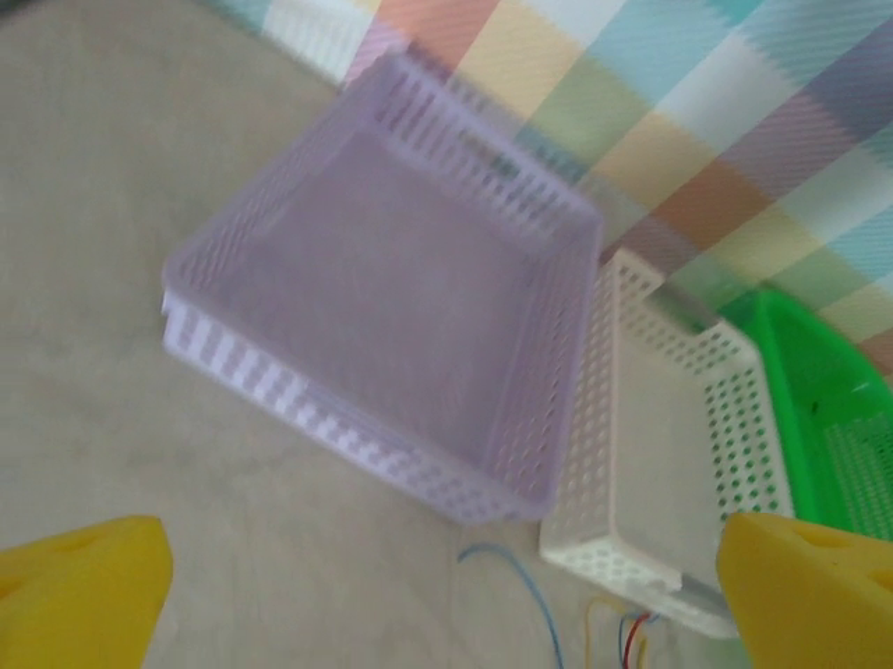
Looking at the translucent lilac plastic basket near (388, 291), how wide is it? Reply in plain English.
The translucent lilac plastic basket near (388, 291) measures 25.0 centimetres across.
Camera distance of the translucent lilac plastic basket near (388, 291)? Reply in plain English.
The depth of the translucent lilac plastic basket near (388, 291) is 44.8 centimetres.
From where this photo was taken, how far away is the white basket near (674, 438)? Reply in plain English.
The estimated depth of the white basket near (674, 438) from the camera is 55.3 centimetres.
